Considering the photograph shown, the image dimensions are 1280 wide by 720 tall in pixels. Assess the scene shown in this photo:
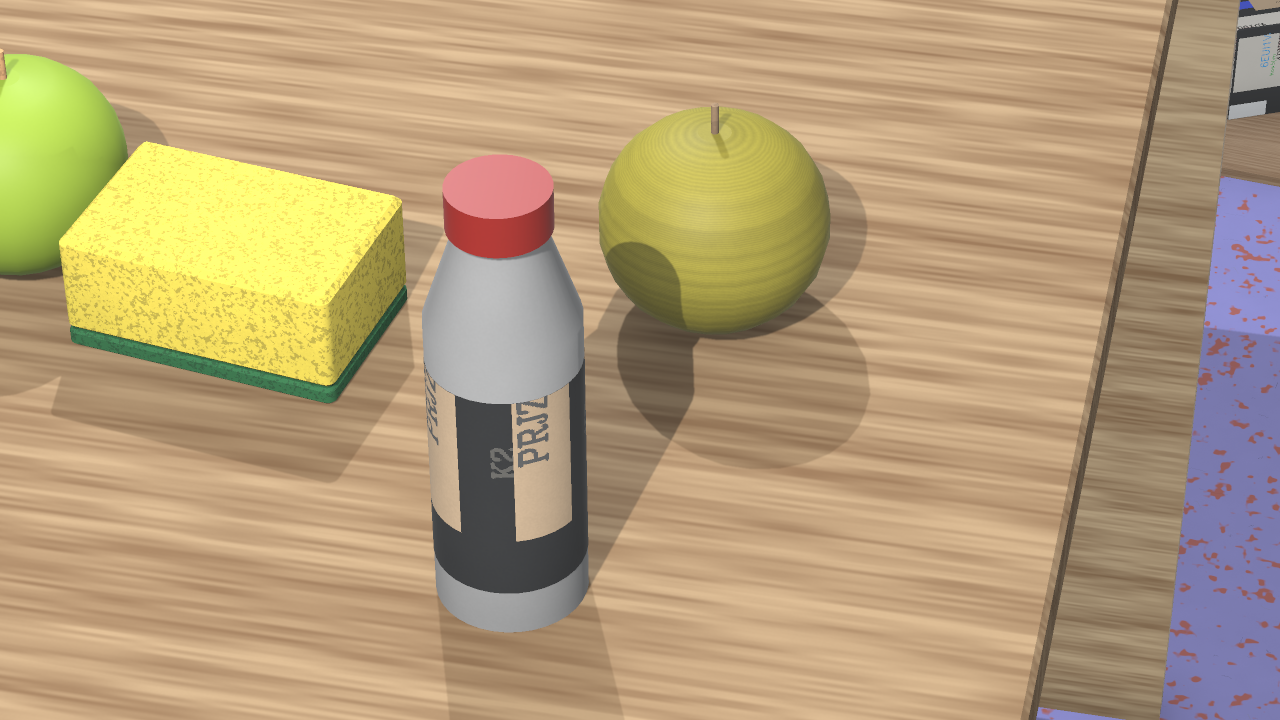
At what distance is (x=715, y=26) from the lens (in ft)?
4.305

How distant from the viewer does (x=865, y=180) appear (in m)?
1.237

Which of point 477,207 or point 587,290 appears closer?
point 477,207

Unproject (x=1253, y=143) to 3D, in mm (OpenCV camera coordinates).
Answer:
(424, -150, 2549)

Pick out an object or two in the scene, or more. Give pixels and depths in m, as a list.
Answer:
- bottle [505,403]: 1.009 m

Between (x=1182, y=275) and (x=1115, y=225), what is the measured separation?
706 millimetres

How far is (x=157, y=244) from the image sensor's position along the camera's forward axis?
114.2cm

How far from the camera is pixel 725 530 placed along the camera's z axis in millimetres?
1096

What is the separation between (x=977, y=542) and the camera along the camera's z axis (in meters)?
1.091

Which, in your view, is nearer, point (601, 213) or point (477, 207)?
point (477, 207)

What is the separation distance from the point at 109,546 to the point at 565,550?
0.142m

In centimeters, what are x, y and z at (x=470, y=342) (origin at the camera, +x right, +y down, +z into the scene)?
(-4.6, -0.5, 100.0)

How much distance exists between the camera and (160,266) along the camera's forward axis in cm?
113.5

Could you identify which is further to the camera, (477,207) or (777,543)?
(777,543)

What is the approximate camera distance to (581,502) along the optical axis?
105.0 cm

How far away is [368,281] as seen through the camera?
1.149m

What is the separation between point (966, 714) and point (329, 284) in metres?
0.241

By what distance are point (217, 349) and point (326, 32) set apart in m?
0.200
